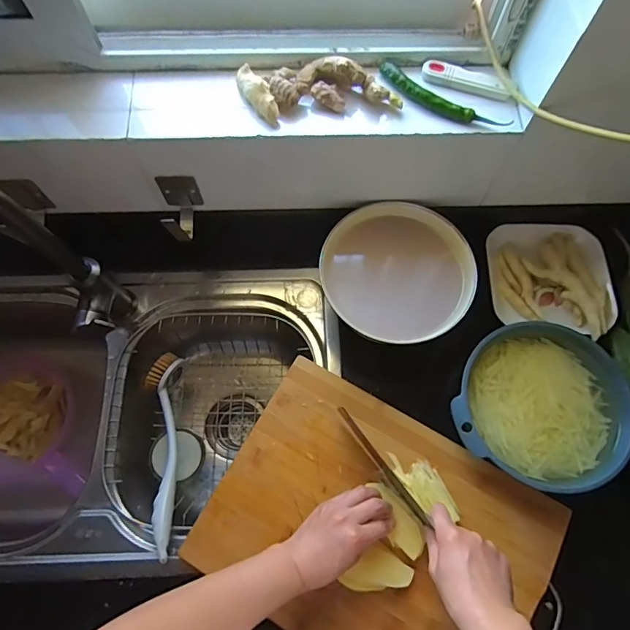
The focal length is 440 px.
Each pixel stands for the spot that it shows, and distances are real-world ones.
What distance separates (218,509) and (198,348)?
0.974 feet

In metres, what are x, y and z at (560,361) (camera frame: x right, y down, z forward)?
(0.333, 0.063, 0.596)

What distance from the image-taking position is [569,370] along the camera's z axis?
59.1 centimetres

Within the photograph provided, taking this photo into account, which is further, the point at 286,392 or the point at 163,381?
the point at 163,381

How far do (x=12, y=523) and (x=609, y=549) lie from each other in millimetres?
1008

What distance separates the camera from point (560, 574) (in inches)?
28.53

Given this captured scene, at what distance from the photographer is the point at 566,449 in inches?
21.94

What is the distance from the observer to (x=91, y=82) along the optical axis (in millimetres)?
528

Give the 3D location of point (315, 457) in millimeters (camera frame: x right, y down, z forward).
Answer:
(0, 183, 565)

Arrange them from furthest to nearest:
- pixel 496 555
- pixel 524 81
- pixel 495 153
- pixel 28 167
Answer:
pixel 495 153
pixel 28 167
pixel 524 81
pixel 496 555

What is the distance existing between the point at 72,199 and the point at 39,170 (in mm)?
58

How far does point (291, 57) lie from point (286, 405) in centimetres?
42.8

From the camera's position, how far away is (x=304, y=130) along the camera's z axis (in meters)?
0.508

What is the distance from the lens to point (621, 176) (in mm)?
596

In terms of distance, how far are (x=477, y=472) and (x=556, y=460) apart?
0.321ft

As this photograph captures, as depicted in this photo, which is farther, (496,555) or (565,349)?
(565,349)

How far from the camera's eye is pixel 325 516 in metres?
0.485

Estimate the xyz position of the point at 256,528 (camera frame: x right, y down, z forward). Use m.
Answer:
(-0.071, 0.260, 0.538)

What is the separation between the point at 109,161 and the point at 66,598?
58.7 centimetres

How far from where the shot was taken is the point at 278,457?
1.859 ft

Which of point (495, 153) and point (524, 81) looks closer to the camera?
point (524, 81)

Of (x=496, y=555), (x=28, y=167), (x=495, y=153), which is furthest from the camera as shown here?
(x=495, y=153)

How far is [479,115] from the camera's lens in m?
0.492
